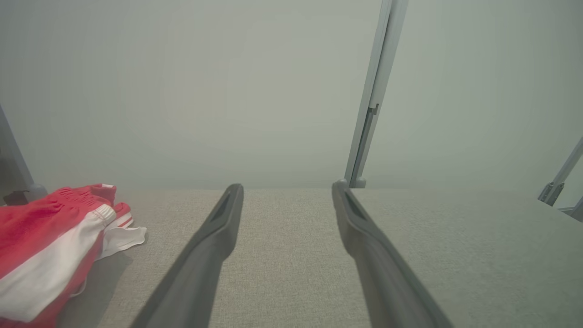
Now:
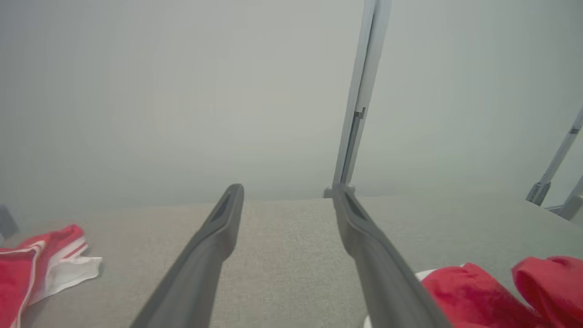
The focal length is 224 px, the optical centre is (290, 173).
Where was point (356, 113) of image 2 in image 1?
[369, 109]
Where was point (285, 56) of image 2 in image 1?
[303, 54]
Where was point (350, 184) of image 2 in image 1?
[361, 177]
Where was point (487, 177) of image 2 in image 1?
[498, 175]
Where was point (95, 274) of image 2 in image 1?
[142, 241]
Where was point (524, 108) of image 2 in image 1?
[538, 108]
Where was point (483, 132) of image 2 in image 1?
[496, 130]
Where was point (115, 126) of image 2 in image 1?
[146, 116]
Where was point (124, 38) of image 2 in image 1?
[157, 36]
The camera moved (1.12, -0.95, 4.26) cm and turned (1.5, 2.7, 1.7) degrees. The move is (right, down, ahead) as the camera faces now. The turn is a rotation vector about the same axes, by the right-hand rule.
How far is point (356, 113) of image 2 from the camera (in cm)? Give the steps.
Match in image 1: (369, 109)
Lens distortion: small
Without the rotation = (369, 109) rotated by (-1.5, -2.7, -1.7) degrees = (355, 114)
Shift in x = 355 - 356 = -1 px, too small to triangulate
Depth by eye ≈ 69.2 cm
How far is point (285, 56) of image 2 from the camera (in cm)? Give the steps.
Match in image 1: (303, 54)
Lens distortion: small
Without the rotation = (303, 54) rotated by (-1.5, -2.7, -1.7) degrees = (289, 61)
Shift in y = 61 - 56 = 5 px, too small to triangulate
Depth by eye ≈ 57.2 cm
